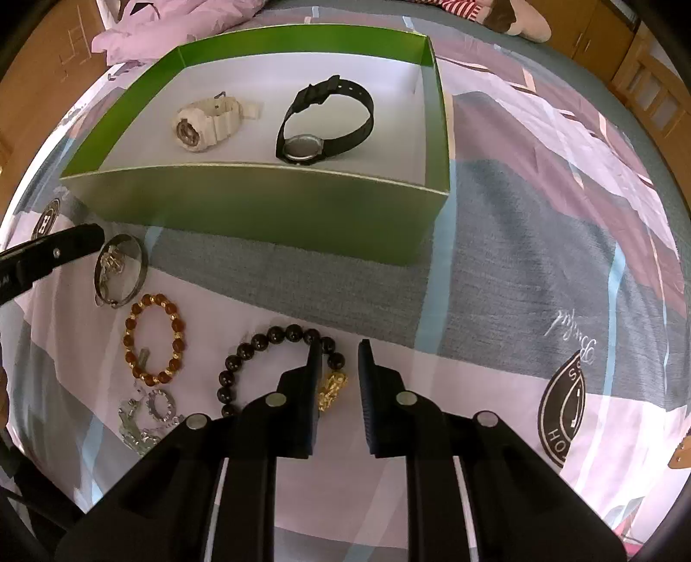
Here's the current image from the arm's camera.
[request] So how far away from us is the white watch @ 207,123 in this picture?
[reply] 0.165 meters
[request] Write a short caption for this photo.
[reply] A robot gripper reaches toward bracelets lying on a bed beside an open box of watches.
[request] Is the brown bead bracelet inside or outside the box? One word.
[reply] Outside
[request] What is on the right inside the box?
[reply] It is a black wristwatch.
